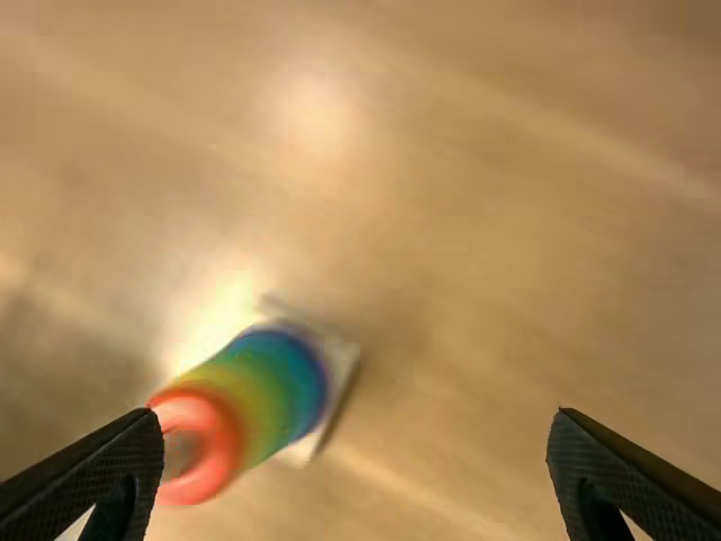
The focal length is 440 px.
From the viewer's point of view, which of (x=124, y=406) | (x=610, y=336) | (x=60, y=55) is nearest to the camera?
(x=610, y=336)

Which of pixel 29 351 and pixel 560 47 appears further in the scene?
pixel 29 351

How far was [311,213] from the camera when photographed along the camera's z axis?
323 millimetres

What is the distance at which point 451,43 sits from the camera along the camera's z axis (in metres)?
0.321

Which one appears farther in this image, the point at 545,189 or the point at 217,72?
the point at 217,72

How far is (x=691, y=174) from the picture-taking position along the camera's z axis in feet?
0.985

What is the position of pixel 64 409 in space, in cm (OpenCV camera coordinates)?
(-22.0, 10.5, 33.0)

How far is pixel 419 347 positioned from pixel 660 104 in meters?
0.242

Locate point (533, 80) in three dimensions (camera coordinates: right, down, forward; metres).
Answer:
(0.130, -0.139, 0.314)

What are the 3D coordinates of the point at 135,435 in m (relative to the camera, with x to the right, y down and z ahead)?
(-0.043, 0.032, 0.085)

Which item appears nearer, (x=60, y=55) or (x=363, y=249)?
(x=363, y=249)

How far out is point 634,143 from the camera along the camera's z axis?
0.305m

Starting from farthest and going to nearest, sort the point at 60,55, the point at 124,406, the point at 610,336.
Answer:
the point at 60,55 → the point at 124,406 → the point at 610,336

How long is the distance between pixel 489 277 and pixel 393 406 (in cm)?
11.3

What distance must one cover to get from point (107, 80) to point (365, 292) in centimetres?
26.6

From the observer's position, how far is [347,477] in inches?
12.13

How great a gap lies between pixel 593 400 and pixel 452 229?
15.2 cm

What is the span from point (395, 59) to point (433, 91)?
38mm

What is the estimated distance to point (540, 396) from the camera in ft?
0.985

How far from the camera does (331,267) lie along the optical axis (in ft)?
1.047

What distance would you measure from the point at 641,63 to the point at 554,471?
1.086 feet

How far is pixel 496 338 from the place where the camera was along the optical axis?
0.305 metres

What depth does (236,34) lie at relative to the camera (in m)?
0.338
